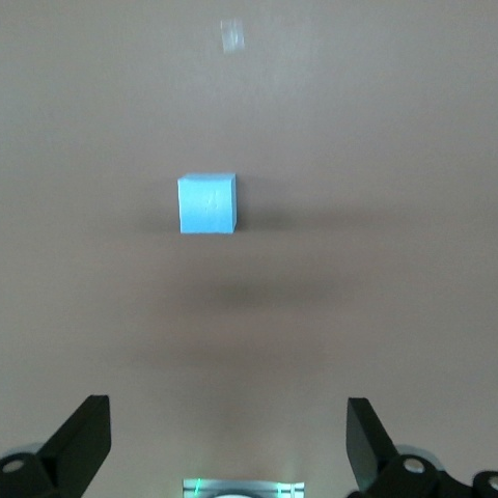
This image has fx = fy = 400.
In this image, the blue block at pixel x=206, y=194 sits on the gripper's left.
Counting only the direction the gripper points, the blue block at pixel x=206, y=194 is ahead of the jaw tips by 0.290 meters.
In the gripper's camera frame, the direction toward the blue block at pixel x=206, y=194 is up.
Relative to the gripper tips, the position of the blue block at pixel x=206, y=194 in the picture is higher.
